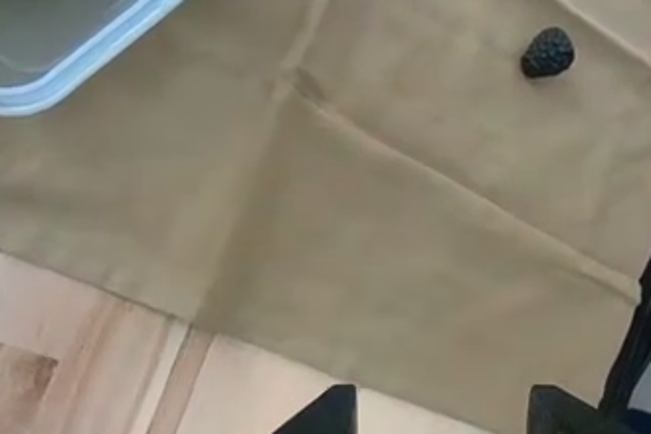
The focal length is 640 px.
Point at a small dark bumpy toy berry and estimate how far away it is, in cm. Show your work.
Location: (547, 60)
Endpoints: (520, 67), (570, 42)
Size in pixels = √((570 − 520)² + (67 − 42)²) = 56 px
Physical size ≈ 2.8 cm
Distance from the camera = focal length × physical size / size in pixels = 640 × 2.8 / 56 = 32.0 cm
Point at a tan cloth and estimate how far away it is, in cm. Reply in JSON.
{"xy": [309, 179], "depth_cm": 30.1}
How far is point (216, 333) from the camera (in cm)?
29.1
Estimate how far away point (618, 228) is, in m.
0.368
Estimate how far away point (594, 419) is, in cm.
9.1
